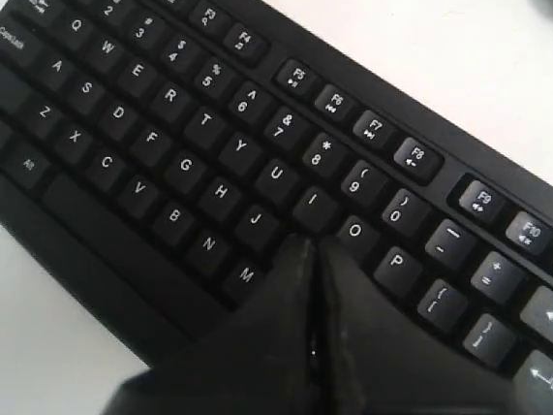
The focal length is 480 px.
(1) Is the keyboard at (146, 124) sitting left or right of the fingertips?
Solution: Left.
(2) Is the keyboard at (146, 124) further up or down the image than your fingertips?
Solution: Up.
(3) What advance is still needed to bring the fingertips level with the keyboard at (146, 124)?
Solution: 94 millimeters.
